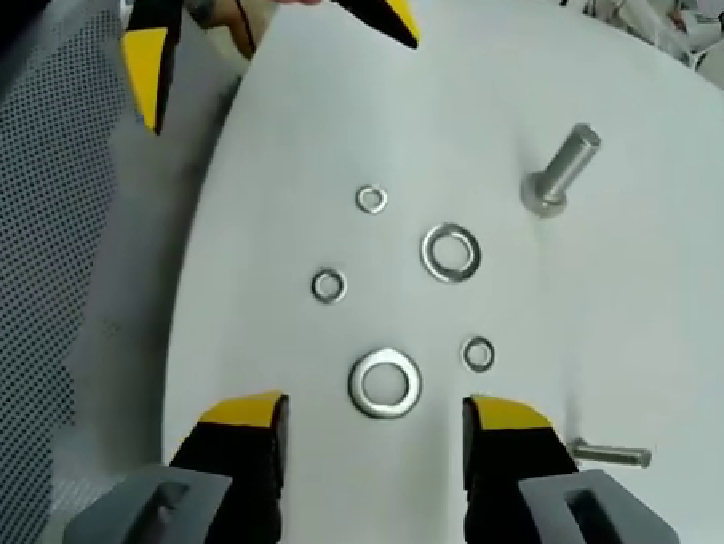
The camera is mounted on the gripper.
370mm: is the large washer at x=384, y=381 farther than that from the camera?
no
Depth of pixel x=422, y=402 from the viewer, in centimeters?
15.8cm
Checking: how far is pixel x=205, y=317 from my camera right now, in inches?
6.8in
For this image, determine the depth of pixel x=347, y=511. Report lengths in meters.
0.137m
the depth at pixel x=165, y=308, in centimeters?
19.1cm
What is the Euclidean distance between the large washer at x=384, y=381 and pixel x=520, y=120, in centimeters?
22.1cm
